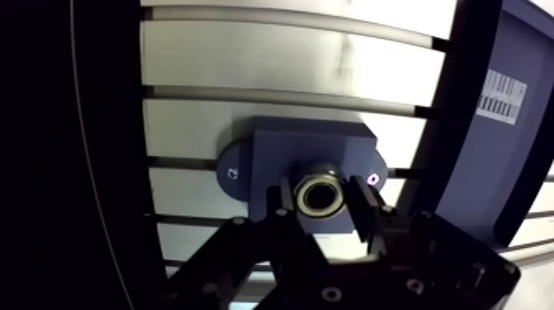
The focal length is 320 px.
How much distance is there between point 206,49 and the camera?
0.580 feet

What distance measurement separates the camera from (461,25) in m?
0.172

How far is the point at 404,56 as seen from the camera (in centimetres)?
18.3

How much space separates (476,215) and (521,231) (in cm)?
11.1

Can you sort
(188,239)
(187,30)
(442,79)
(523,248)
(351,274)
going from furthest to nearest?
1. (523,248)
2. (188,239)
3. (442,79)
4. (187,30)
5. (351,274)

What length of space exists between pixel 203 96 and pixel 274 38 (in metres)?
0.058

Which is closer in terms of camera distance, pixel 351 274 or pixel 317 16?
pixel 351 274

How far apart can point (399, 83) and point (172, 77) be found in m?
0.145

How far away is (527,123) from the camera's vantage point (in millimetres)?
201

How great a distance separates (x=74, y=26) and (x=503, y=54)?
0.972ft

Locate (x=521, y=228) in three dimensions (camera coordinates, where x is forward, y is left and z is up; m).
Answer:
(0.272, -0.299, -0.082)

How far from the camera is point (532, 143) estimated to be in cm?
21.0

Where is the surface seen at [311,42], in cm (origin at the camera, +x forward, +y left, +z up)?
(17.8, -2.7, 6.9)

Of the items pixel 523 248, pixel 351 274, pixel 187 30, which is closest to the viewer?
pixel 351 274

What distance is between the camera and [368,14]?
0.169 m

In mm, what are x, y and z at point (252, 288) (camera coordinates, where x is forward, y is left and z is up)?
(270, 11, -118)

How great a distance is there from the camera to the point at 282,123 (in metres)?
0.190

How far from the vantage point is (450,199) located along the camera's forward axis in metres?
0.234

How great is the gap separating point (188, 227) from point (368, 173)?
0.459ft

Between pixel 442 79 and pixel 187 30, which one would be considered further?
pixel 442 79

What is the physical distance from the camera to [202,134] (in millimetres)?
202

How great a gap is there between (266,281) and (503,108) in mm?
251

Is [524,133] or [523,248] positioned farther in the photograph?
[523,248]
